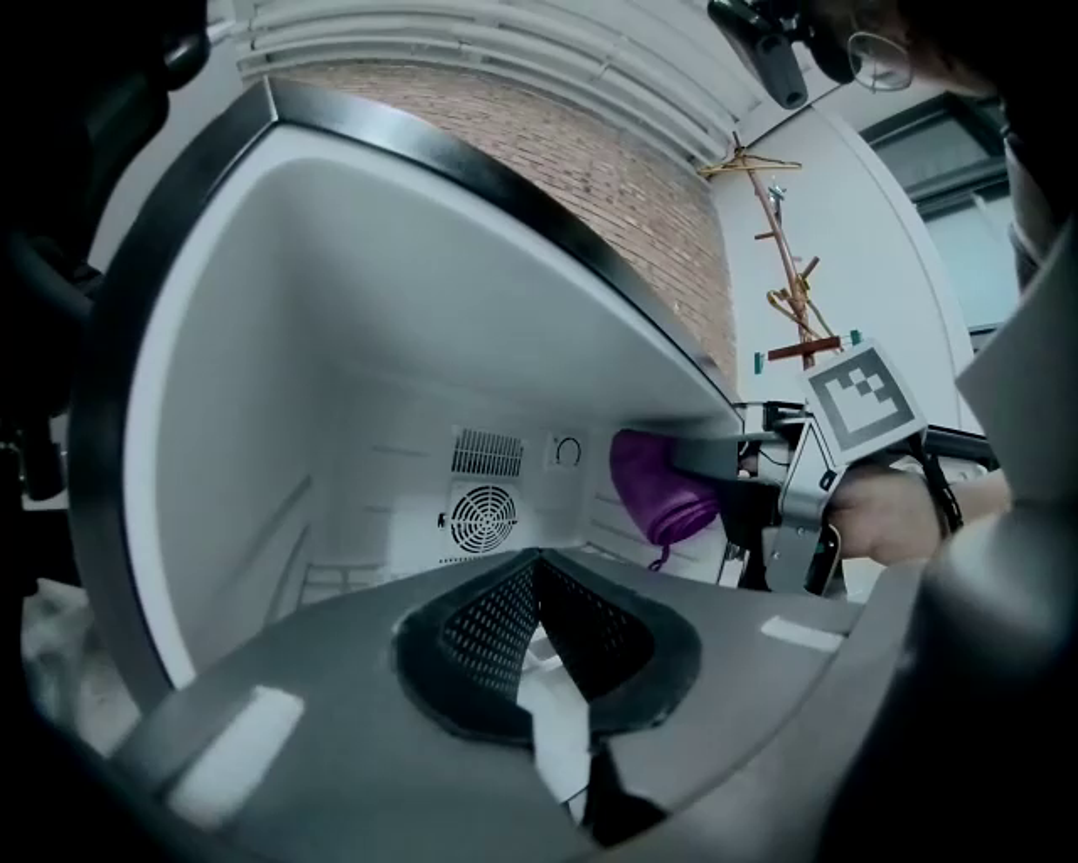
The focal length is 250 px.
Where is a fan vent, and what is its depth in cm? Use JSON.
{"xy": [484, 516], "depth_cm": 28.4}
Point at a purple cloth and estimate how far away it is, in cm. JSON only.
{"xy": [667, 504], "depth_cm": 20.3}
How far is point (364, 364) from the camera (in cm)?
20.3
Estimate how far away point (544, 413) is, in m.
0.34
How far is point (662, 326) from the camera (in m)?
0.11
